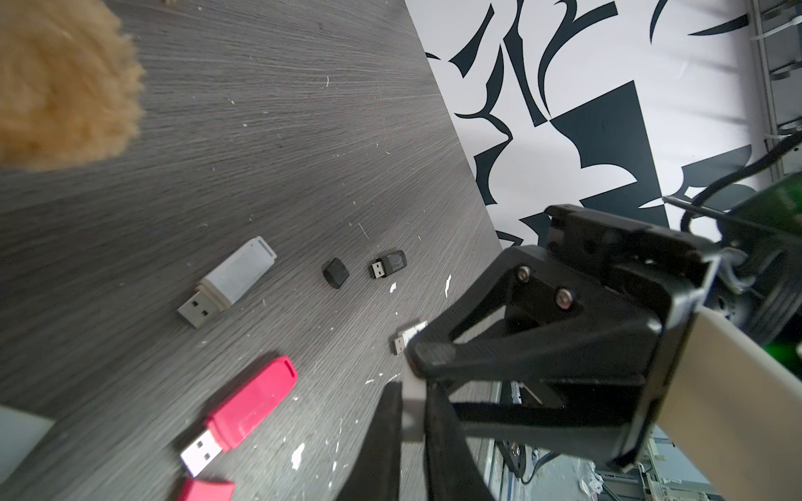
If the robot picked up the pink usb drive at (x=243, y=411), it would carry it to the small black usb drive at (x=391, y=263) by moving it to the right in the frame.
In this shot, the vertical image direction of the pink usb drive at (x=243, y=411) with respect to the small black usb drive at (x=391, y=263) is down.
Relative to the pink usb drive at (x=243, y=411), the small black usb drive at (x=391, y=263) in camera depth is farther.
